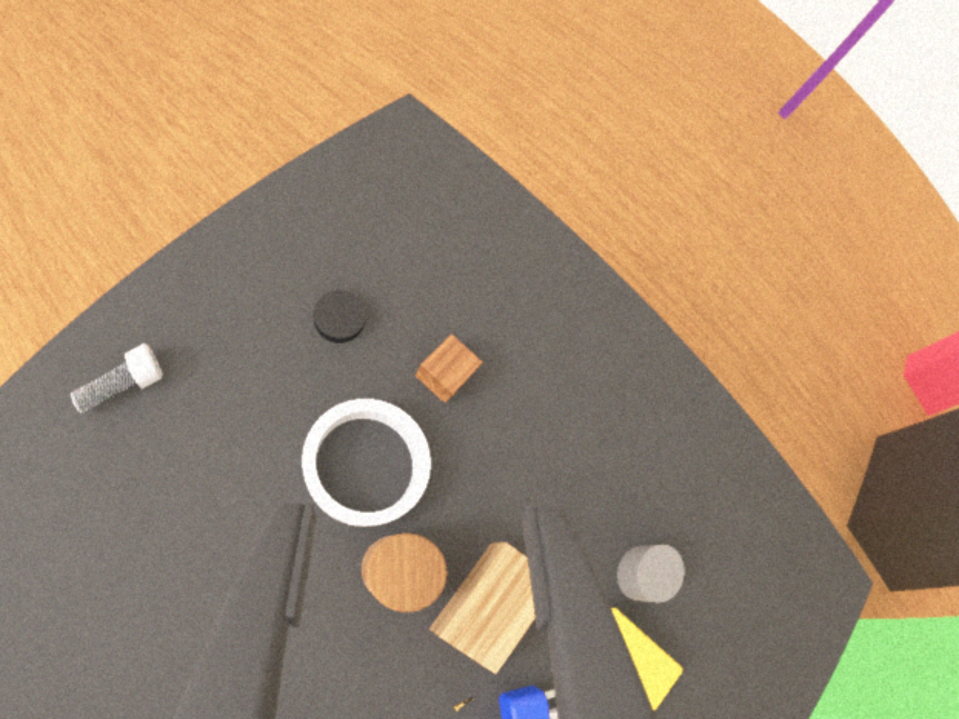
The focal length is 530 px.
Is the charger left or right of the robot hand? Right.
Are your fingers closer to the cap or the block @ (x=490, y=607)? The block.
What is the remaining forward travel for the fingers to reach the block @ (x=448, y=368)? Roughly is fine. 25 centimetres.
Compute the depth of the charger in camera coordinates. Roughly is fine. 33 centimetres.
